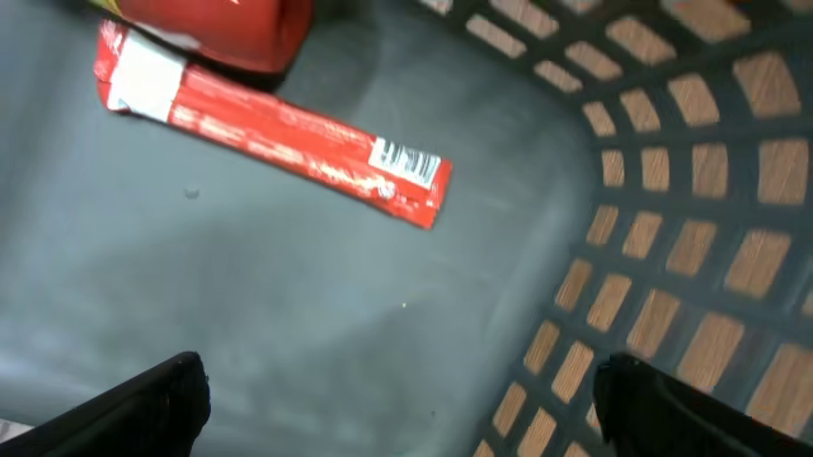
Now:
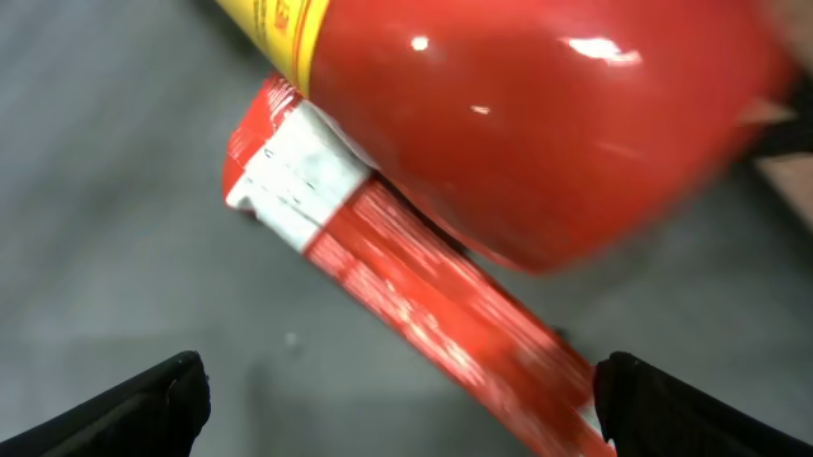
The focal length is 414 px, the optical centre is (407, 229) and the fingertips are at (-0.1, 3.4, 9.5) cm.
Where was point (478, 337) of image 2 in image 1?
[288, 134]
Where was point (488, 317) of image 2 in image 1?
[290, 122]
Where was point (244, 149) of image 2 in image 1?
[105, 71]
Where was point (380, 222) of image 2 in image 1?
[206, 88]
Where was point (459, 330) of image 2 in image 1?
[276, 134]
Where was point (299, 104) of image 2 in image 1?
[128, 32]
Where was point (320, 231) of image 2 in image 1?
[173, 104]
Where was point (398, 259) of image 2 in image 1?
[225, 105]
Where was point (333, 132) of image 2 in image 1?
[156, 37]
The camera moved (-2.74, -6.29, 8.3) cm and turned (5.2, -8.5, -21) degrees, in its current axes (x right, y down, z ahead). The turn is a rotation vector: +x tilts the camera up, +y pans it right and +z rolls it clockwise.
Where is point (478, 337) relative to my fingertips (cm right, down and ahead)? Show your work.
In image 1: (288, 134)
Lens distortion: small
With the camera's turn undone = (288, 134) rotated by (-5.2, 8.5, 21) degrees = (386, 150)
Parallax in y = 150 - 337 = -187 px
Pixels from centre = 150 - 229 = -79 px
Depth = (focal length * move down - pixels from centre * move ahead) / parallax = (414 * (-6.29) - (-79) * 8.3) / (-187) = (-2604.06 - (-655.7)) / (-187) = -1948.36 / (-187) = 10.4 cm
Right of the camera = (x - centre x) * depth / focal length = (478 - 407) * 10.4 / 414 = 1.8 cm
Down from the camera = (y - centre y) * depth / focal length = (337 - 229) * 10.4 / 414 = 2.7 cm
Offset = (right, down, depth) - fingertips = (1.8, 2.7, 10.4) - (-0.1, 3.4, 9.5) = (1.9, -0.7, 0.9) cm
Between the fingers? maybe
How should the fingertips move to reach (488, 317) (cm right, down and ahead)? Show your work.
In image 1: (290, 122)
Lens distortion: small
With the camera's turn undone = (290, 122) rotated by (-5.2, 8.5, 21) degrees = (392, 140)
Parallax in y = 140 - 317 = -177 px
Pixels from centre = 140 - 229 = -89 px
Depth = (focal length * move down - pixels from centre * move ahead) / parallax = (414 * (-6.29) - (-89) * 8.3) / (-177) = (-2604.06 - (-738.7)) / (-177) = -1865.36 / (-177) = 10.5 cm
Right of the camera = (x - centre x) * depth / focal length = (488 - 407) * 10.5 / 414 = 2.1 cm
Down from the camera = (y - centre y) * depth / focal length = (317 - 229) * 10.5 / 414 = 2.2 cm
Offset = (right, down, depth) - fingertips = (2.1, 2.2, 10.5) - (-0.1, 3.4, 9.5) = (2.2, -1.2, 1.0) cm
Between the fingers? maybe
